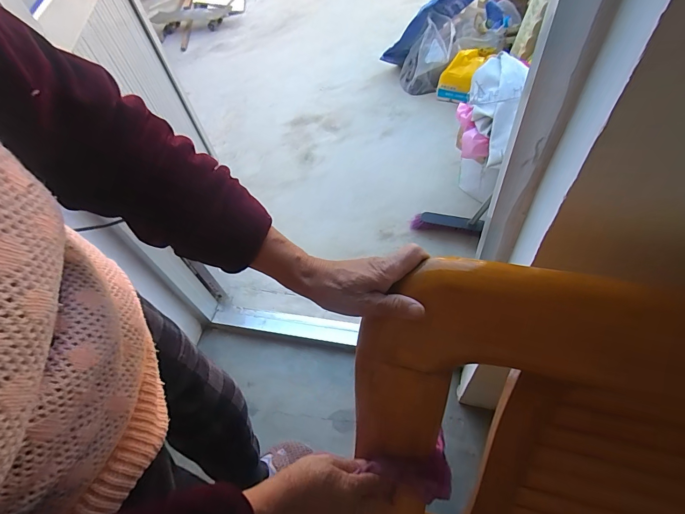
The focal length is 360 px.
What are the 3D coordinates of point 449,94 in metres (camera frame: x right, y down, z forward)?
(0.569, -0.864, 1.897)

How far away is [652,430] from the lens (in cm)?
37.0

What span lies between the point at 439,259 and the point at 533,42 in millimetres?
1793

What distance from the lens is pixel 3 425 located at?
0.18m

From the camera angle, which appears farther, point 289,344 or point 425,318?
point 289,344

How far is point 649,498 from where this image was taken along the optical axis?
0.42m

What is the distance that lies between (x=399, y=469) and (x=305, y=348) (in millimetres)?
731

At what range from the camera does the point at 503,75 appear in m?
1.11

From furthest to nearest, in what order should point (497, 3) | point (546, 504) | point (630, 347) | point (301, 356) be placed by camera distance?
point (497, 3) > point (301, 356) > point (546, 504) > point (630, 347)

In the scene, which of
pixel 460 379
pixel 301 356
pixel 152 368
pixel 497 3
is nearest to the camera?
pixel 152 368

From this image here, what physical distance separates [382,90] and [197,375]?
1.86 metres

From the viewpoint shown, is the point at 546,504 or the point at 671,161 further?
the point at 671,161

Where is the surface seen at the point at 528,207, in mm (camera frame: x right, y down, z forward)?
(264, -71, 508)

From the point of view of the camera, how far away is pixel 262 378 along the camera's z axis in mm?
1117

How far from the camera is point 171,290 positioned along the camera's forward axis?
104.0 centimetres

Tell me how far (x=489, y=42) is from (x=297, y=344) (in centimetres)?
159.5

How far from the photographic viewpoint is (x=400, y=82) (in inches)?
77.90

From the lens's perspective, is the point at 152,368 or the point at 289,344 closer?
the point at 152,368

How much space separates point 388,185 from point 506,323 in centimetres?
121.6

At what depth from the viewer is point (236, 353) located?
1.17 m

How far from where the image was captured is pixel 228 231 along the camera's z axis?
32.2 cm

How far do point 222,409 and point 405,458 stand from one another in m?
0.36

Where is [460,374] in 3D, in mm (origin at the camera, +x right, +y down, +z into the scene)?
(335, 334, 1015)
